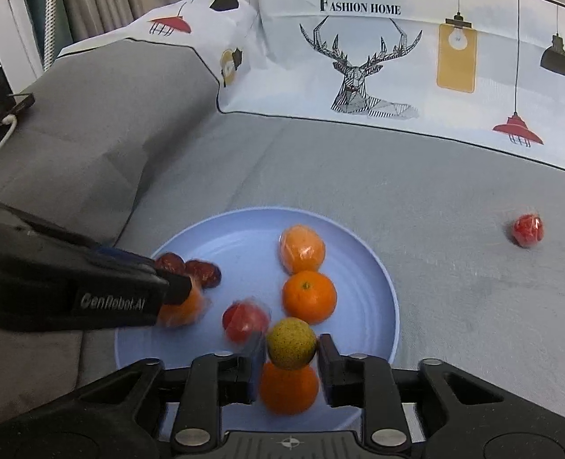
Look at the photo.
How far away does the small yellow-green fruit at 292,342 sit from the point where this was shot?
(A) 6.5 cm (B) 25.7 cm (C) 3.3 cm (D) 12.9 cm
D
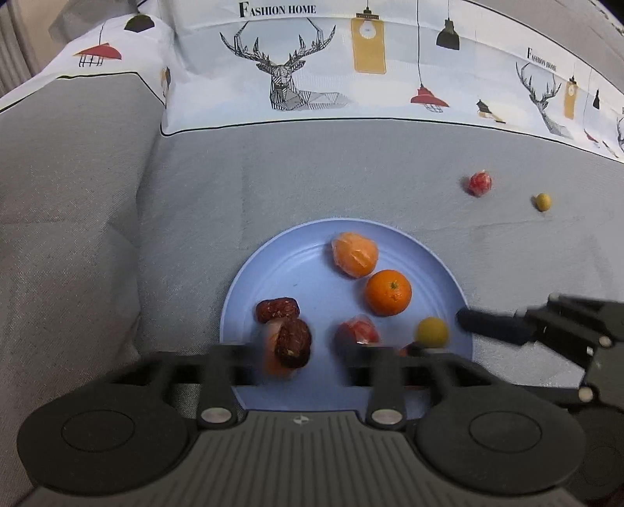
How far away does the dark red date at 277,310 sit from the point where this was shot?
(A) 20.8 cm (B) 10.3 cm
A
